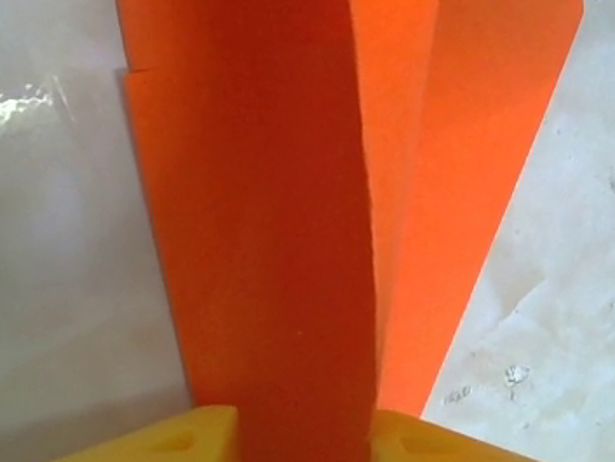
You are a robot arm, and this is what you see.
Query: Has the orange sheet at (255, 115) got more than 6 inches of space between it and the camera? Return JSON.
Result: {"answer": false}
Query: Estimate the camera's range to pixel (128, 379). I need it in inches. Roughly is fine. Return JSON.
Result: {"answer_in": 4}
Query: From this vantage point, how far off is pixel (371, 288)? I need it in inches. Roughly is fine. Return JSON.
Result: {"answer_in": 3}
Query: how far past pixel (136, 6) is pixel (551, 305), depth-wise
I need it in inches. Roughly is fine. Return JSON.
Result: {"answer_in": 2}
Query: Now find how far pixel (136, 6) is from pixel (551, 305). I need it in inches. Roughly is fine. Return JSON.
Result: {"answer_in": 4}
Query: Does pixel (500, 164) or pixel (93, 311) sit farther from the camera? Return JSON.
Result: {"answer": "pixel (500, 164)"}
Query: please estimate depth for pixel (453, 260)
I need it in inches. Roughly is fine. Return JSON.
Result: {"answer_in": 5}
